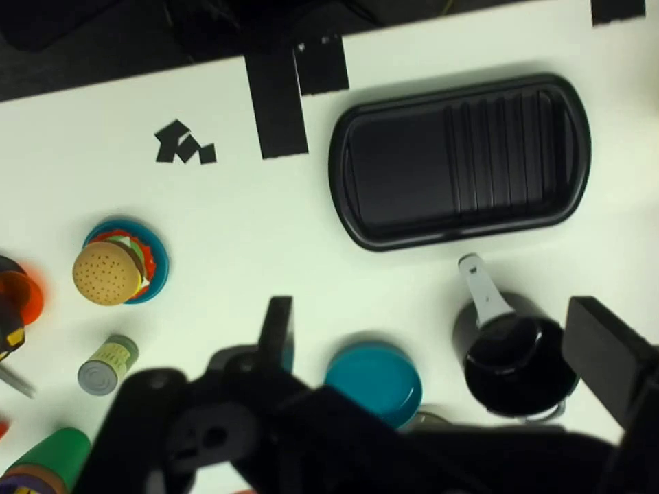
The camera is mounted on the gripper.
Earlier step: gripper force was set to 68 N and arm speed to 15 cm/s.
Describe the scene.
A dark gripper hangs over a white tabletop holding toy food and kitchenware. There is a burger on a blue dish, a small can, a black ridged tray, a teal round container and a black pot-like container with a grey handle. Pieces of black tape are stuck to the table, and more colourful items sit at the left edge.
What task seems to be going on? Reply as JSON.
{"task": "robot manipulation of toy food and kitchen items on a table"}
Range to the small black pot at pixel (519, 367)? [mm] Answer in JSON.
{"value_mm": 575}
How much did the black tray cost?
The photo doesn't show what the tray cost, so I can't tell.
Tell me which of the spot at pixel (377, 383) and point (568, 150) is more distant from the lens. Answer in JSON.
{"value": "spot at pixel (377, 383)"}
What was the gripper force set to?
68 N
